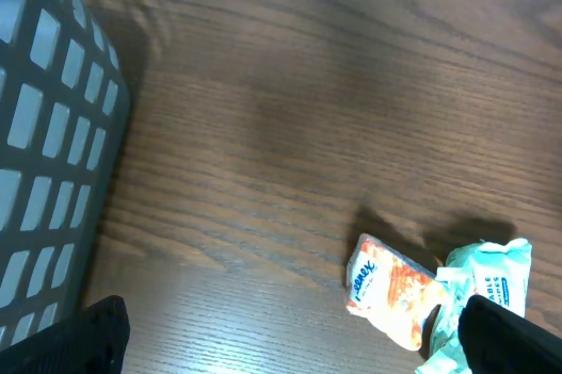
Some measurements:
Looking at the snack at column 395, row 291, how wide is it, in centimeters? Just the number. 5.8
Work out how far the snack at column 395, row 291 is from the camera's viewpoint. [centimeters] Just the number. 21.5
